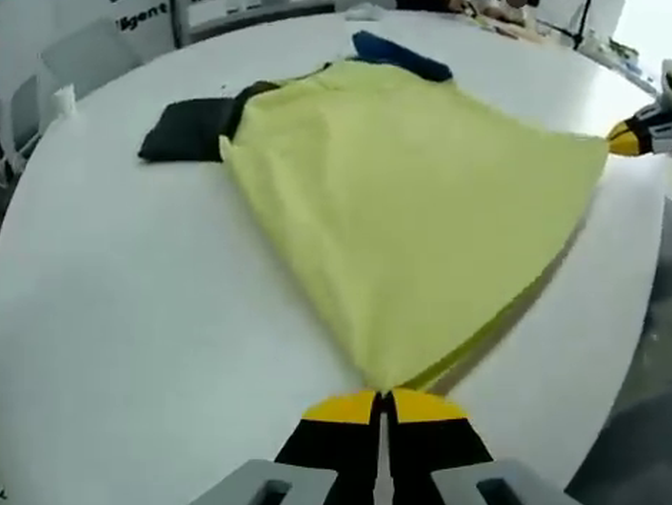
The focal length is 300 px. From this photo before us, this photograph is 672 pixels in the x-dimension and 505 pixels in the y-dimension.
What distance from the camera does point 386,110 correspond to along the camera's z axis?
300 mm

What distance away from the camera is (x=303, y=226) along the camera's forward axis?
0.197 metres

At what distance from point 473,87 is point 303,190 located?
355mm

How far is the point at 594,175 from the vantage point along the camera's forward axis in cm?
22.4

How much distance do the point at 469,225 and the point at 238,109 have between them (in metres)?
0.279

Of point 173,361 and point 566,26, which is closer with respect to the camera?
point 173,361

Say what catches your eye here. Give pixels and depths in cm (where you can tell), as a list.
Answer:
- yellow garment (411, 218): 20.3 cm
- black cloth (182, 136): 29.1 cm
- white tabletop (110, 326)

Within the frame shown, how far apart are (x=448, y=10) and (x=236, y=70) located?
1337 millimetres

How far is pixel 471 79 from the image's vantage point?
0.415 metres

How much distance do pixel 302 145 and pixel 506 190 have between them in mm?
182

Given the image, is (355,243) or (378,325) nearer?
(378,325)

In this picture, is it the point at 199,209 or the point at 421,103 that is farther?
the point at 421,103

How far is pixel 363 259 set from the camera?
0.602 feet

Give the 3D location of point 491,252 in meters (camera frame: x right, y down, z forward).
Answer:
(0.103, 0.000, 0.184)

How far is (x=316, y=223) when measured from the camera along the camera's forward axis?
0.653 ft

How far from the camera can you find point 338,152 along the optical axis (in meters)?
0.248

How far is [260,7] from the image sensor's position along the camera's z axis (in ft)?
5.032

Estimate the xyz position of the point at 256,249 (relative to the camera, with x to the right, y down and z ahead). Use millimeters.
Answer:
(-55, -2, 205)
